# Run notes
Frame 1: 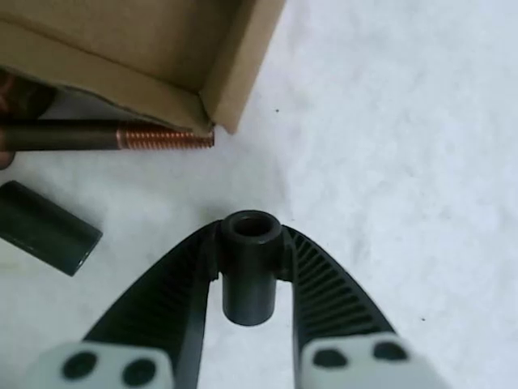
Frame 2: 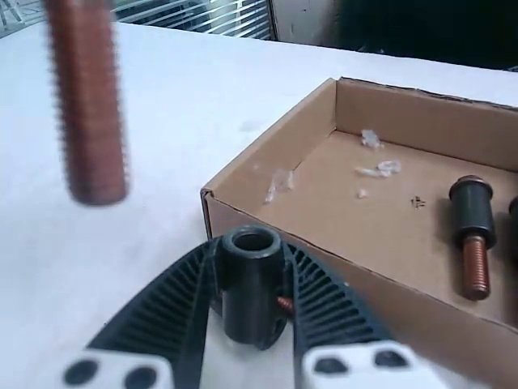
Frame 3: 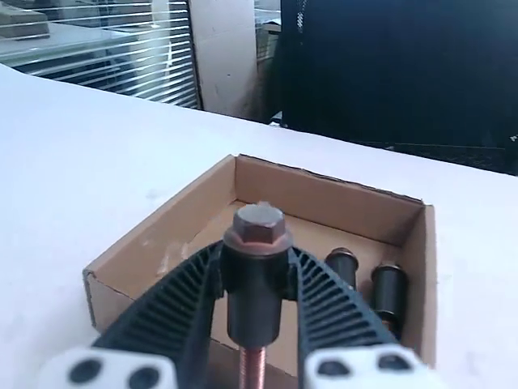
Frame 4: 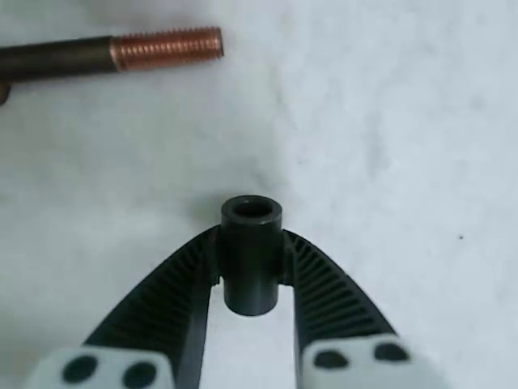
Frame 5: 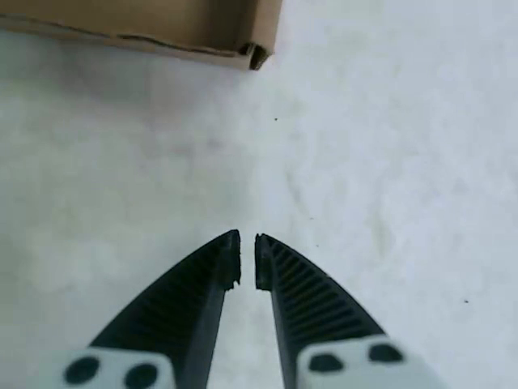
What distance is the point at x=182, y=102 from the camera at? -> 15.4 centimetres
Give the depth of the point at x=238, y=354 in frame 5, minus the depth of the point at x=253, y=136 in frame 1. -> 4.3 centimetres
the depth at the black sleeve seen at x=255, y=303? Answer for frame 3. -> 12.1 centimetres
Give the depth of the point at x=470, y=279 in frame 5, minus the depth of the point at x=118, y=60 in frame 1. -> 5.5 centimetres
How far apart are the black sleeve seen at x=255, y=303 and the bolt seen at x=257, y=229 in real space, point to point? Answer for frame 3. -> 2.6 centimetres
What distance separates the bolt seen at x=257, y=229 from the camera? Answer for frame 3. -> 11.5 centimetres
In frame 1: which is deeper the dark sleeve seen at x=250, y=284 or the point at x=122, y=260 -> The point at x=122, y=260
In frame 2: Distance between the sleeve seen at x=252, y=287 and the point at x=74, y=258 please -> 15.0 centimetres
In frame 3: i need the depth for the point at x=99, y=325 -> 21.0 centimetres
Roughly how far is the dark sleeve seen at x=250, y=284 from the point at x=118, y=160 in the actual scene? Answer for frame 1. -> 6.5 centimetres
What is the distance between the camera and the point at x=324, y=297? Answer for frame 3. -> 9.9 centimetres
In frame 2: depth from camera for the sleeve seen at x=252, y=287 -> 11.8 centimetres
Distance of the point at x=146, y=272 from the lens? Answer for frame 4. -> 14.2 centimetres
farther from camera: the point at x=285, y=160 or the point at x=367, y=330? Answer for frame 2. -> The point at x=285, y=160
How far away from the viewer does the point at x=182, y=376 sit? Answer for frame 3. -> 7.9 centimetres
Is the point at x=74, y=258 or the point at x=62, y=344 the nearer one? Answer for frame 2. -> The point at x=62, y=344
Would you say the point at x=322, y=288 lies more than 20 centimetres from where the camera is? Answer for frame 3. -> No
